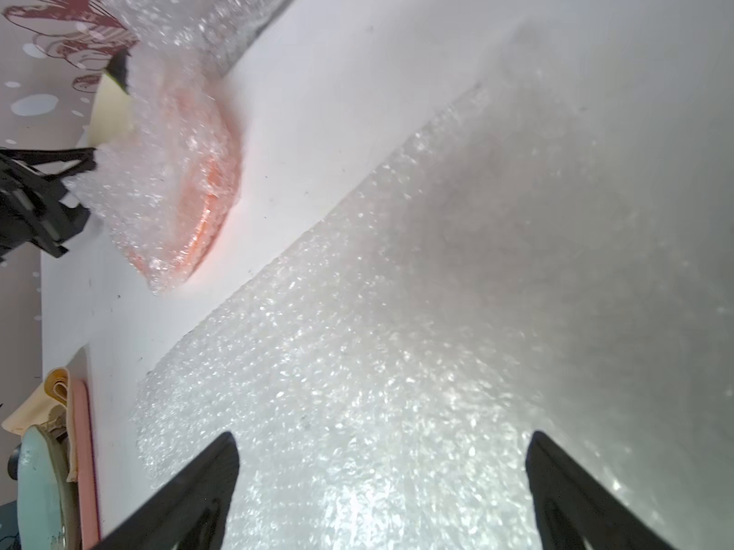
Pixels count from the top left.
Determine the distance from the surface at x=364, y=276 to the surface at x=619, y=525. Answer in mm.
around 133 mm

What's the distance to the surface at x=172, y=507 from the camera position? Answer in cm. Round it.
around 7 cm

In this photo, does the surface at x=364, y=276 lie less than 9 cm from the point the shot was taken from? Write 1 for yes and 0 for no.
0

